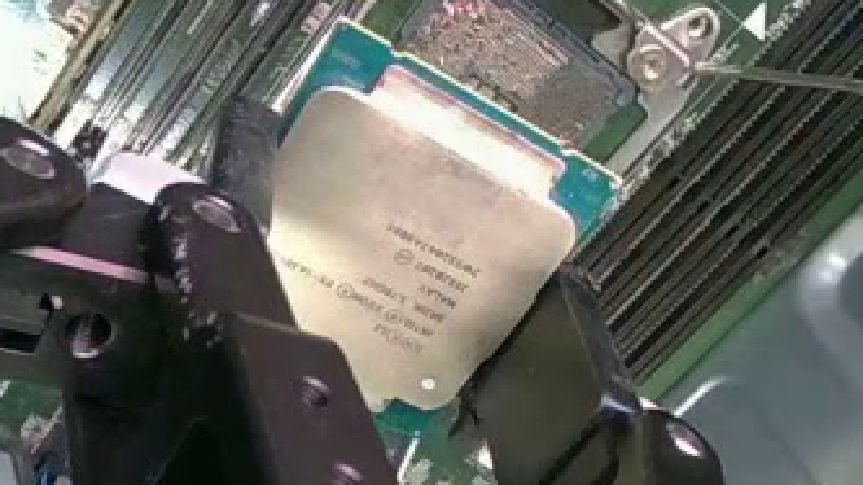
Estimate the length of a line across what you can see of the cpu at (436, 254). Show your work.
True size ≈ 4.3 cm
Edges: (278, 157), (527, 310)
Size in pixels = √((527 − 278)² + (310 − 157)²) = 292 px
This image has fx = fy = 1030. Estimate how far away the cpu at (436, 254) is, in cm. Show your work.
Distance = focal length × true size / size in pixels = 1030 × 4.3 / 292 = 15.2 cm
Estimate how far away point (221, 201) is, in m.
0.115
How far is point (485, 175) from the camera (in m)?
0.137
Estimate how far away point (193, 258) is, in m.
0.101
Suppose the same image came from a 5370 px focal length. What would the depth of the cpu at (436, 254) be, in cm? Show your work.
Distance = focal length × true size / size in pixels = 5370 × 4.3 / 292 = 79.1 cm
